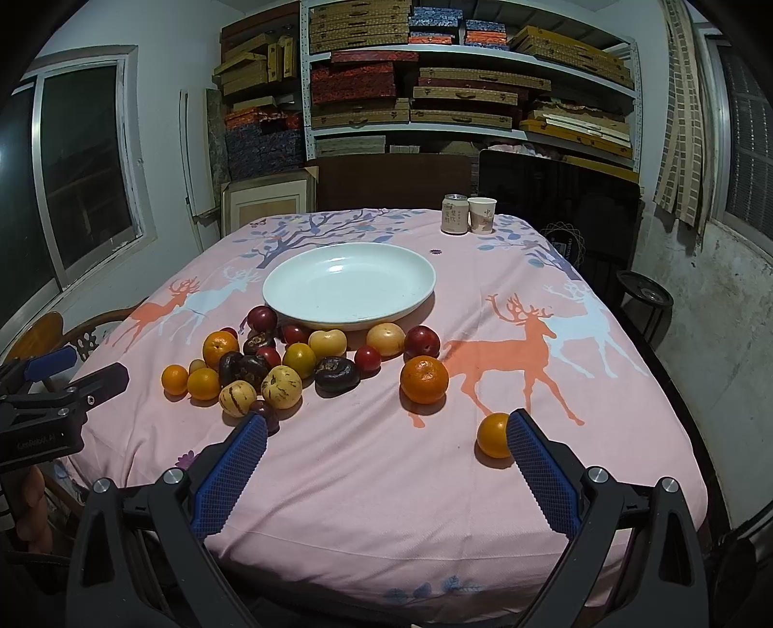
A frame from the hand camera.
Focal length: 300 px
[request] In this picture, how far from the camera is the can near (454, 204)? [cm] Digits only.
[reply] 63.3
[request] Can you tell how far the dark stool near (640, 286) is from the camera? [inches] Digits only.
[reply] 43.2
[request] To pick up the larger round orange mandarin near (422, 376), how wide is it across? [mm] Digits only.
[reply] 44
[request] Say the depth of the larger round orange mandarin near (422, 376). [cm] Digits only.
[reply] 26.3
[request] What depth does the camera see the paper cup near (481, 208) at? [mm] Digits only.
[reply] 635
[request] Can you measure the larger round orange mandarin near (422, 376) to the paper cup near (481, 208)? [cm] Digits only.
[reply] 52.9
